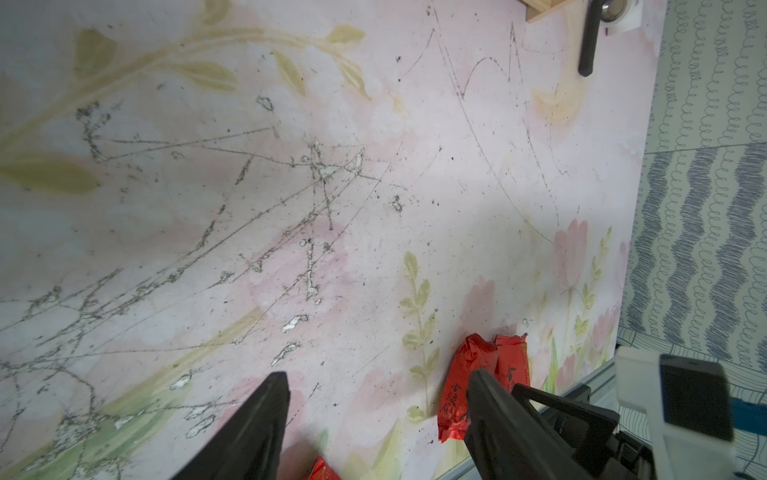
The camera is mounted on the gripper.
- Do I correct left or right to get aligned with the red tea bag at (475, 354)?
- Right!
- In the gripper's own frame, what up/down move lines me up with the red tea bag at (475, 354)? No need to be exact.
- It's 12 cm down.
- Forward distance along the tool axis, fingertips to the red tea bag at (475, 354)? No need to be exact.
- It's 12 cm.
